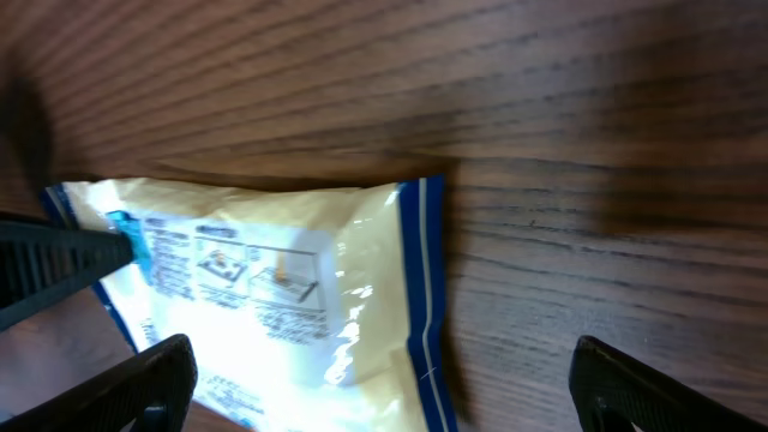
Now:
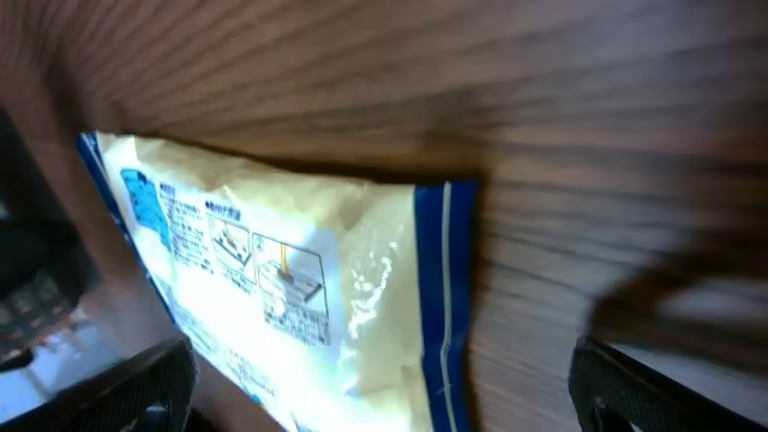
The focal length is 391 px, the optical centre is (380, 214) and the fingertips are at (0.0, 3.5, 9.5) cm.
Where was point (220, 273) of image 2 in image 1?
[201, 298]
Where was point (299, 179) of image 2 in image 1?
[292, 195]
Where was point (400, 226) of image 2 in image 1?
[386, 217]
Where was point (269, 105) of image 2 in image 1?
[245, 133]
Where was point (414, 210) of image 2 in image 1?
[398, 201]
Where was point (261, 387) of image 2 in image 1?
[250, 409]
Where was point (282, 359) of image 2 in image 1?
[276, 368]
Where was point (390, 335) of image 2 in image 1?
[382, 321]
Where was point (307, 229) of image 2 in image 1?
[302, 234]
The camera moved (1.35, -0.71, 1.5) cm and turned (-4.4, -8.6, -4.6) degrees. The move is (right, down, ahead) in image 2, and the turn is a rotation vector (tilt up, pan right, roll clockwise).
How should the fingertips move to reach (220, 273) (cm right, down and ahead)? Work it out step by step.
Same point in image 1: (201, 298)
Lens distortion: small
With the camera's turn undone = (201, 298) rotated by (4.4, 8.6, 4.6) degrees = (265, 252)
Shift in x = 265 − 220 = 45 px
Pixels from centre = 265 − 380 = -115 px
Depth = (focal length × move right − pixels from centre × move ahead) ÷ shift = (391 × 1.35 − (-115) × 1.5) ÷ 45 = (527.85 − (-172.5)) ÷ 45 = 700.35 ÷ 45 = 15.6 cm
Right of the camera = (x − centre x) × depth ÷ focal length = (220 − 380) × 15.6 ÷ 391 = -6.4 cm
Down from the camera = (y − centre y) × depth ÷ focal length = (273 − 214) × 15.6 ÷ 391 = 2.4 cm
From the fingertips = (right, down, depth) − fingertips = (-6.4, 2.4, 15.6) − (0.0, 3.5, 9.5) = (-6.4, -1.1, 6.1) cm
Would closing now pinch that exact spot? no
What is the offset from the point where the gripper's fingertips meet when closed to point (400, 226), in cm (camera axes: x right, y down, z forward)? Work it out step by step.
Same point in image 1: (386, 217)
Lens distortion: small
With the camera's turn undone = (386, 217) rotated by (4.4, 8.6, 4.6) degrees = (446, 190)
Shift in x = 446 − 400 = 46 px
Pixels from centre = 446 − 380 = 66 px
Depth = (focal length × move right − pixels from centre × move ahead) ÷ shift = (391 × 1.35 − 66 × 1.5) ÷ 46 = (527.85 − 99) ÷ 46 = 428.85 ÷ 46 = 9.3 cm
Right of the camera = (x − centre x) × depth ÷ focal length = (400 − 380) × 9.3 ÷ 391 = 0.5 cm
Down from the camera = (y − centre y) × depth ÷ focal length = (226 − 214) × 9.3 ÷ 391 = 0.3 cm
From the fingertips = (right, down, depth) − fingertips = (0.5, 0.3, 9.3) − (0.0, 3.5, 9.5) = (0.5, -3.2, -0.2) cm
Would closing now pinch that exact spot? no
